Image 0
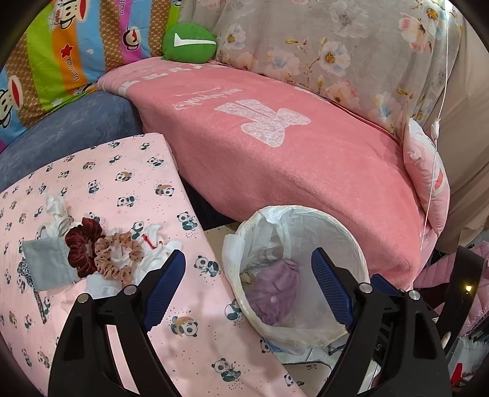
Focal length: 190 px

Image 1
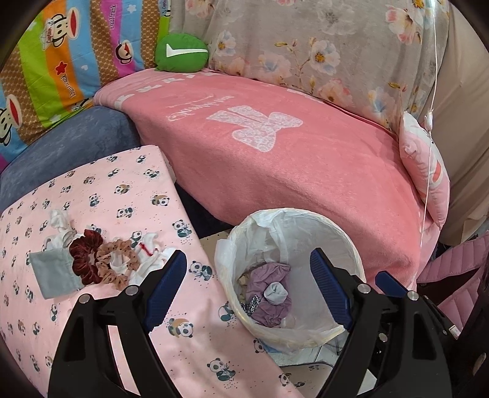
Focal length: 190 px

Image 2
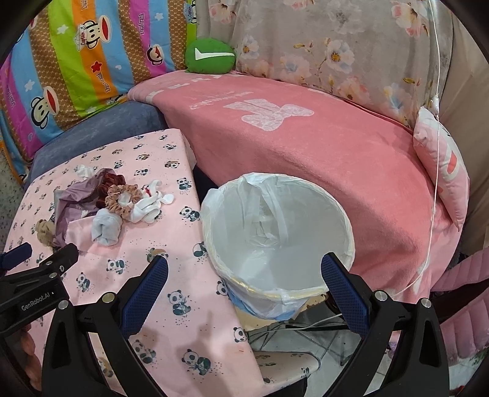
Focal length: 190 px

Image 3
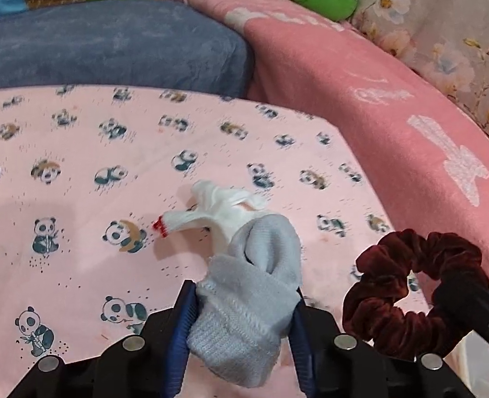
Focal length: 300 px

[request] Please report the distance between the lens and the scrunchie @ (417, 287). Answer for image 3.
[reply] 29.8 cm
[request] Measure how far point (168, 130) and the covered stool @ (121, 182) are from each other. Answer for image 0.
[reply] 25.9 cm
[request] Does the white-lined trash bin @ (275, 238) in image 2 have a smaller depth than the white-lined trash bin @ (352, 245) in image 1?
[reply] no
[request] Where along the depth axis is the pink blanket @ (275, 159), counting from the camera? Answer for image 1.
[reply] 40.1 cm
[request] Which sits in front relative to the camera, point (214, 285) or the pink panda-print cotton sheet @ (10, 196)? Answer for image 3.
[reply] point (214, 285)
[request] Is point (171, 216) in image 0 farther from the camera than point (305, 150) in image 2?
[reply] no
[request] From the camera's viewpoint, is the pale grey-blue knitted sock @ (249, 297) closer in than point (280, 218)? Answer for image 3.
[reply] yes
